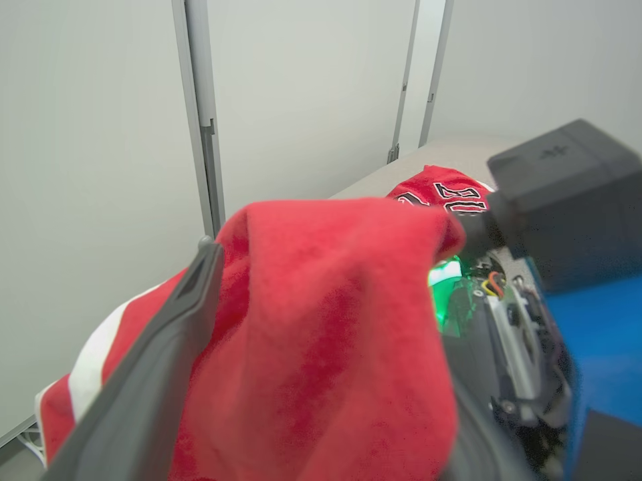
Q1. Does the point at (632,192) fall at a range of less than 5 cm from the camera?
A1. no

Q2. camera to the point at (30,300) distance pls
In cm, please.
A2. 47.5 cm

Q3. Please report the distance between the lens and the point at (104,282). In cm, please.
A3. 57.6 cm

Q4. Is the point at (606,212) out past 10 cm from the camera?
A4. no

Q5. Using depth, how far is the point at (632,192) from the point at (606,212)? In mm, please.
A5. 6 mm

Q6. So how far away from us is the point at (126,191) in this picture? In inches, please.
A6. 21.9 in

